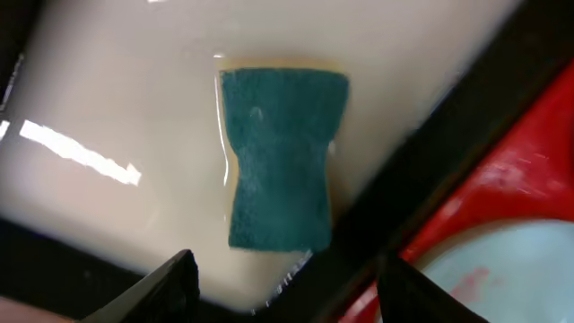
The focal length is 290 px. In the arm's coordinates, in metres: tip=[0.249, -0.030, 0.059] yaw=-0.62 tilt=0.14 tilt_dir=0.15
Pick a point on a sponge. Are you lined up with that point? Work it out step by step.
Sponge: pixel (282, 156)
Spot straight below the gripper: (276, 199)
Offset right in the image ≈ 0.003 m
Offset up in the image ≈ 0.021 m
Image right, in the arm's axes = (cos(yaw), sin(yaw)) = (cos(-0.62), sin(-0.62)) = (0.814, -0.581)
Image up, in the arm's axes = (-sin(yaw), cos(yaw)) = (0.581, 0.814)
Move = offset right × image right + offset up × image up = 0.003 × (0.814, -0.581) + 0.021 × (0.581, 0.814) = (0.015, 0.015) m
Goal = tip + move = (0.249, -0.030) + (0.015, 0.015) = (0.264, -0.015) m
Length of the move = √(0.015² + 0.015²) = 0.021 m
Lined up (within 0.02 m)? 0.021 ≥ 0.02, so no
